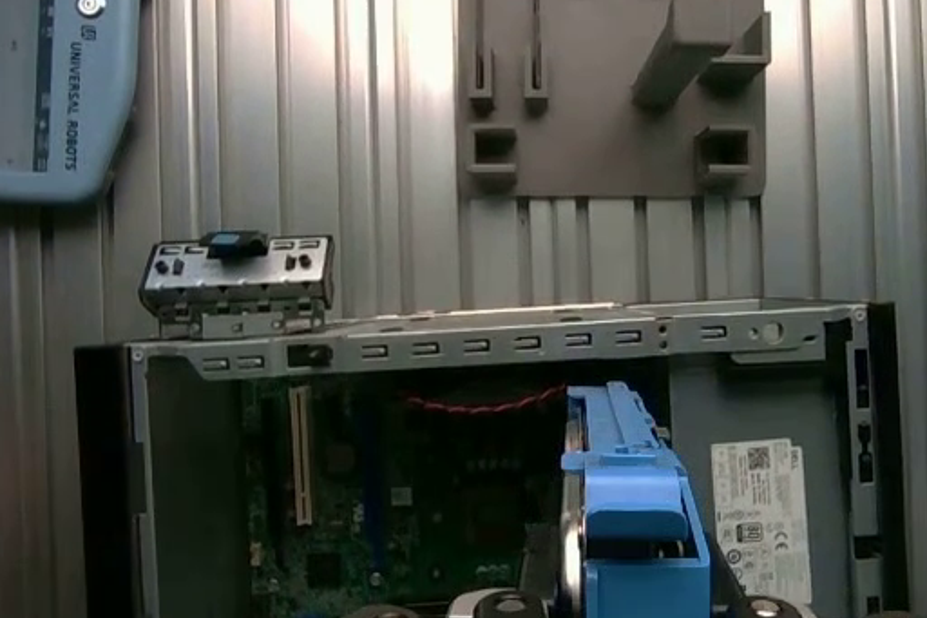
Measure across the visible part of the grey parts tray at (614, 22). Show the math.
Physical span ≈ 20.2 cm
Edge pixels: (458, 33), (768, 33)
Span in pixels = 768 − 458 = 310 px
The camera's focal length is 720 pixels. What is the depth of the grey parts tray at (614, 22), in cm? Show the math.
Distance = focal length × physical span / span in pixels = 720 × 20.2 / 310 = 46.9 cm
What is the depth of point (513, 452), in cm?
46.4
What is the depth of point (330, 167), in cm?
48.2
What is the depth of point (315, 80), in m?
0.483
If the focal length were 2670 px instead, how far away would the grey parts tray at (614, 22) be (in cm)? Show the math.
Distance = focal length × physical span / span in pixels = 2670 × 20.2 / 310 = 174.0 cm
